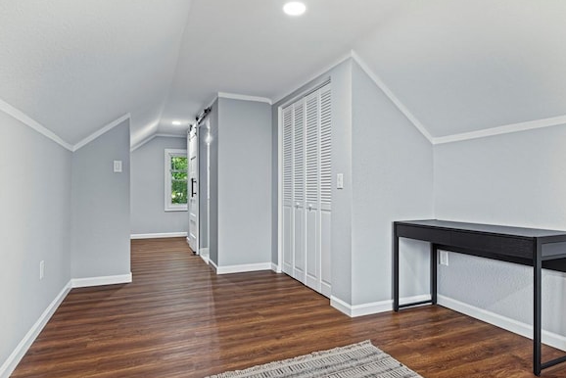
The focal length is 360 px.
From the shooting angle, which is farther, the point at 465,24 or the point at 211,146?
the point at 211,146

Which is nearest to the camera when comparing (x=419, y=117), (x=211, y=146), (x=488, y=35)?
(x=488, y=35)

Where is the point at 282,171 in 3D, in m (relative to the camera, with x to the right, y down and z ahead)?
(-0.01, -0.21, 4.47)

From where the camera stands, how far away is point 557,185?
7.70 ft

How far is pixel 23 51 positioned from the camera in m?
1.51

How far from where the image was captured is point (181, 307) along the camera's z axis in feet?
10.6

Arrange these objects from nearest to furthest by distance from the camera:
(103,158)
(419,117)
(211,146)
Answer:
(419,117)
(103,158)
(211,146)

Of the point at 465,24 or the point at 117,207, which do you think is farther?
the point at 117,207

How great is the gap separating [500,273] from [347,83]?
190 centimetres

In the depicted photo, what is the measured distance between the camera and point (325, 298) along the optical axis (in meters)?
3.46

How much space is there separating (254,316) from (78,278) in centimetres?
218

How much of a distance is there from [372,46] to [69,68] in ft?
6.90

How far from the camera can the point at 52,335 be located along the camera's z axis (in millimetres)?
2599

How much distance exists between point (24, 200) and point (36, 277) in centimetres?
64

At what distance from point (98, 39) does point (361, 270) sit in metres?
2.47

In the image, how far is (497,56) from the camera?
2.24 metres

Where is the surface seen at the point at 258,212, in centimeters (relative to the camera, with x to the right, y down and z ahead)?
(-32, 29, 460)

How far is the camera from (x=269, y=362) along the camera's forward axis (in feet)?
7.13

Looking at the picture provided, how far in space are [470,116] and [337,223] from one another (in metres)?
1.36

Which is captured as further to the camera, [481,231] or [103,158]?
[103,158]

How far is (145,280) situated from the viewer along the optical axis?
421 cm

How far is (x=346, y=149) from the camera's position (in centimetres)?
305

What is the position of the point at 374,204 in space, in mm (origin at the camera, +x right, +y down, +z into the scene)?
(775, 129, 3067)
